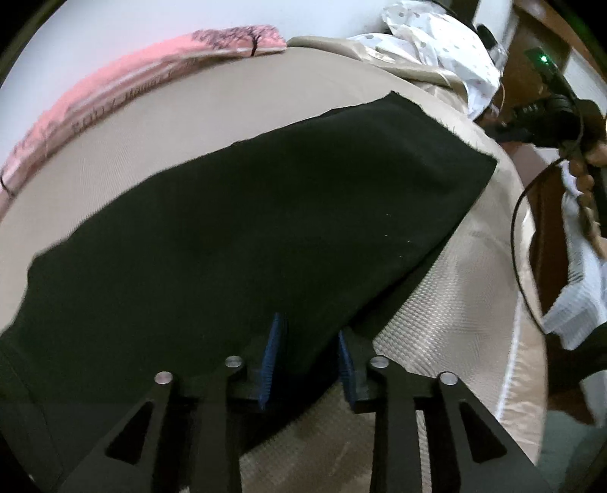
Prompt: Pick the nearer of point 265,220 and point 400,384.
Response: point 400,384

Prompt: Pick the nearer of point 276,139 and point 216,377.
Response: point 216,377

Prompt: Pick the nearer of point 493,355 and point 321,140.
Response: point 493,355

Prompt: Please tell me the depth of point 282,171 as seen from the camera. A rough figure will do.
Response: 16 cm

